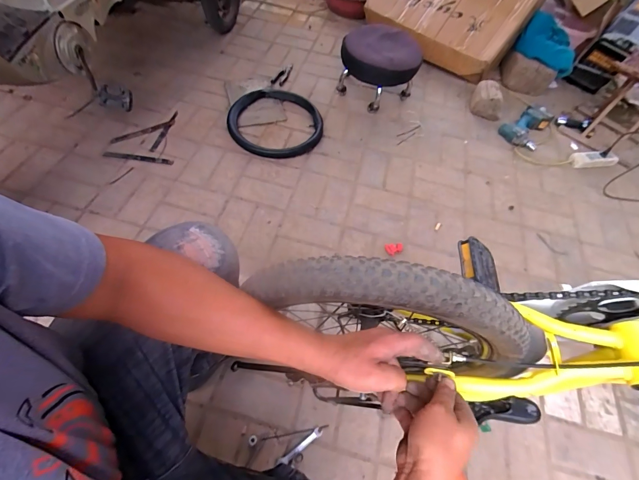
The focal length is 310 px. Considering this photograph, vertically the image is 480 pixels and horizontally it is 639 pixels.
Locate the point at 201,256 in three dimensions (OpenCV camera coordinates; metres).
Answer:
(-0.142, 0.020, 0.375)

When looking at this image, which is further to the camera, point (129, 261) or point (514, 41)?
point (514, 41)

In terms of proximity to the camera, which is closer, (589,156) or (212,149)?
(212,149)

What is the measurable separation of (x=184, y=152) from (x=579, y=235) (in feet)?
4.56

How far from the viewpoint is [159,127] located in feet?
3.87

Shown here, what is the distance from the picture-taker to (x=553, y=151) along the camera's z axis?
1.27 meters

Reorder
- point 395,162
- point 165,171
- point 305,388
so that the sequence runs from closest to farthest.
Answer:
1. point 305,388
2. point 165,171
3. point 395,162

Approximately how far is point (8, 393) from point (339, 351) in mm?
256

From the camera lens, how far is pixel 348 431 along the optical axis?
70.8 centimetres

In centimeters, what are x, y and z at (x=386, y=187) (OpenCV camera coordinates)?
(23.8, -18.7, 112.0)

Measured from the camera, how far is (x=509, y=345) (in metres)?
0.34

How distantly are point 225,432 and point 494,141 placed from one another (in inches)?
54.52

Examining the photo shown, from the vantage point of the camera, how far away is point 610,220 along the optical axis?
108.7cm

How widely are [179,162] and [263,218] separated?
15.10 inches

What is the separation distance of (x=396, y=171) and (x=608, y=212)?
753mm

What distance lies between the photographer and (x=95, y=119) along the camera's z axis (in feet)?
3.80

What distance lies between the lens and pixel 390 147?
1.23 m

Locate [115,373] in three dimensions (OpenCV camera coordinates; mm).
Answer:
(-241, 157, 369)

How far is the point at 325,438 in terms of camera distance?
701mm

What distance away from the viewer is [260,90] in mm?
1298

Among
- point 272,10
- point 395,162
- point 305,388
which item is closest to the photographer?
point 305,388

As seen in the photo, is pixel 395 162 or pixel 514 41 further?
pixel 514 41

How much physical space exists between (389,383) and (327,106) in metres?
1.24
